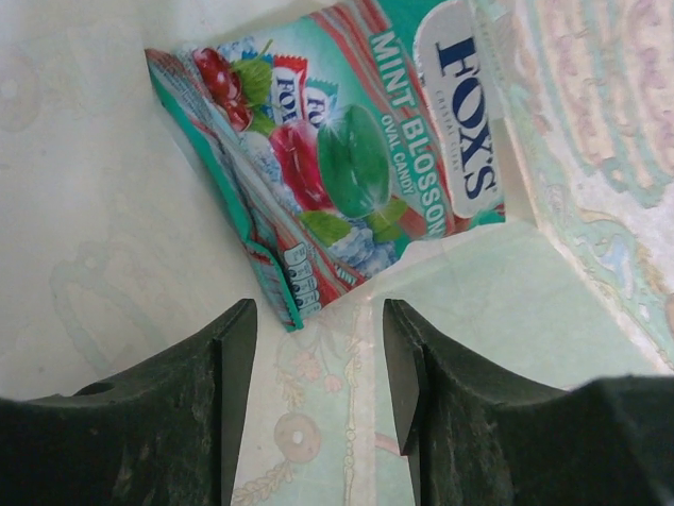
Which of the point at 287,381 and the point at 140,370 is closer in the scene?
the point at 140,370

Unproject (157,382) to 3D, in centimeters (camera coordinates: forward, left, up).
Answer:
(7.7, 3.3, -2.4)

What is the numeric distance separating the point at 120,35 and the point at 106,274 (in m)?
0.091

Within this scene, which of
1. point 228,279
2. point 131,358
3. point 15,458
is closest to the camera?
point 15,458

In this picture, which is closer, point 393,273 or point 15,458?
point 15,458

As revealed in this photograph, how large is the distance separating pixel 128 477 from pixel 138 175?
130 millimetres

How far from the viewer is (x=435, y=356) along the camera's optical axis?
90 millimetres

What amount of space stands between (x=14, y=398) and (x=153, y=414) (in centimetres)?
10.7

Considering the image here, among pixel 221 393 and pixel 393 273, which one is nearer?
pixel 221 393

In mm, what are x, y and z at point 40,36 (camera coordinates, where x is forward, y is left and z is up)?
(139, 99, 72)

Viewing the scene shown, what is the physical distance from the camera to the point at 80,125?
0.485 ft

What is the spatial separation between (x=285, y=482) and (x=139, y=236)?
5.70 inches

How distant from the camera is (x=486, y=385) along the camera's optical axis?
0.073m

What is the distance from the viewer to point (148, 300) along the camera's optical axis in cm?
16.5

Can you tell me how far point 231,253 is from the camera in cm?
19.4

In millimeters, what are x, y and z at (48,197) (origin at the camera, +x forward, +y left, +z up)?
(141, 98, 19)

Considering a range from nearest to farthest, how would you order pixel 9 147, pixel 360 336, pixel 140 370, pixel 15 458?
pixel 15 458 → pixel 140 370 → pixel 9 147 → pixel 360 336

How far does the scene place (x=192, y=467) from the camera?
0.257 ft

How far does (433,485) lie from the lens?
0.078 meters

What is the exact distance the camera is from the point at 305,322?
0.228 m

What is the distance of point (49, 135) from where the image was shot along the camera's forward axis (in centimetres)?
14.1

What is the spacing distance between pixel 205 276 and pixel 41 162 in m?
0.073

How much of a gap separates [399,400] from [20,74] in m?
0.156
